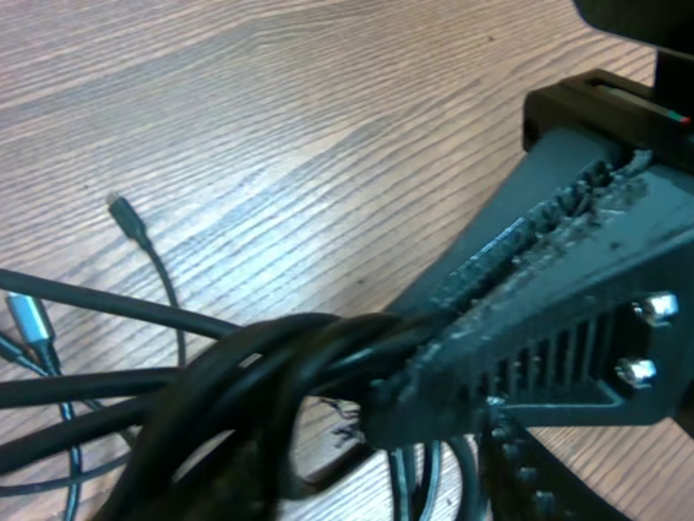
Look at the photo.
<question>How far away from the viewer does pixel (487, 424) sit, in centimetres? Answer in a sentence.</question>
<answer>The depth of pixel (487, 424) is 8.7 centimetres.</answer>
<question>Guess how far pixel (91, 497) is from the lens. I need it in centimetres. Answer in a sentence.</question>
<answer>Along the camera's viewing axis, pixel (91, 497) is 27.3 centimetres out.</answer>
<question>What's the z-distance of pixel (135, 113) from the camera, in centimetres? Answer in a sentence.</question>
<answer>From where the picture was taken, pixel (135, 113) is about 31.4 centimetres away.</answer>
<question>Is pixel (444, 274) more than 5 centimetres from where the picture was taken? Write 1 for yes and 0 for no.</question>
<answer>1</answer>
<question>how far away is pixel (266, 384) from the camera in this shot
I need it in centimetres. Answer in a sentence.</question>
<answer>The camera sees pixel (266, 384) at a depth of 8.4 centimetres.</answer>
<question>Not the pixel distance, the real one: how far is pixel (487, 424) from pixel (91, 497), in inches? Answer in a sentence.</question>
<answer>Between pixel (487, 424) and pixel (91, 497), the distance is 10.6 inches.</answer>
